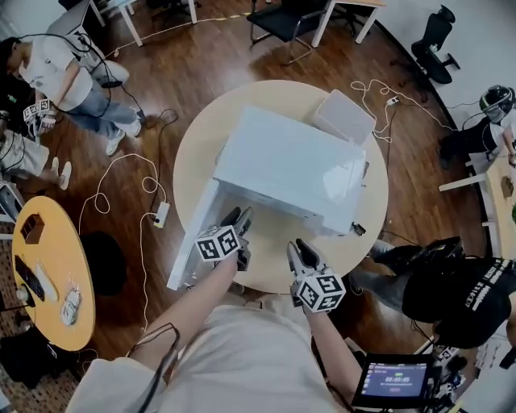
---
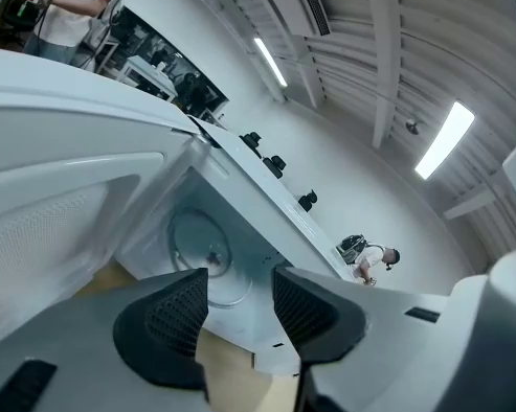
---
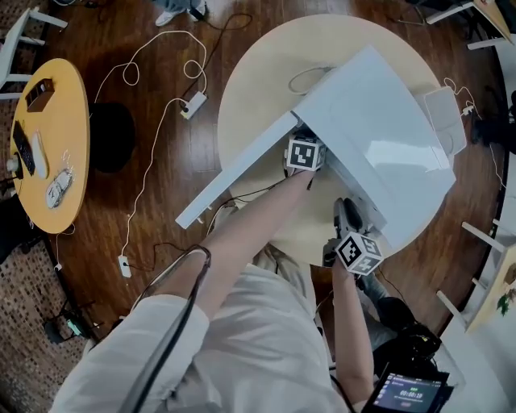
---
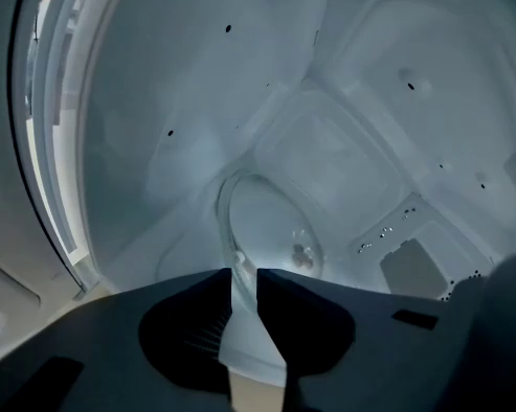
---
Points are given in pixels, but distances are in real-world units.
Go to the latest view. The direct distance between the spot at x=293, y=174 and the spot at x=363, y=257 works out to 0.6 feet.
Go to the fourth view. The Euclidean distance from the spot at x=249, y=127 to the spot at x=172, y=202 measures 0.5 feet.
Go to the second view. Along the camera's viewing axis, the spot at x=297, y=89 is 11.7 feet out.
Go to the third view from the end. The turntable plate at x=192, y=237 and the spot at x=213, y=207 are 0.4 feet apart.
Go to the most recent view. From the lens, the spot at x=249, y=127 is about 0.7 feet away.
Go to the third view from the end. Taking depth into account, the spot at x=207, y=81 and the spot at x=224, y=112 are 3.8 feet apart.
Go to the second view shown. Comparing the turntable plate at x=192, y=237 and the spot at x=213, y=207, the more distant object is the spot at x=213, y=207.
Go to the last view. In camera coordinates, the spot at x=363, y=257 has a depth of 0.8 feet.
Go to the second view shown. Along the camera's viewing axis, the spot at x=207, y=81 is 9.6 feet out.
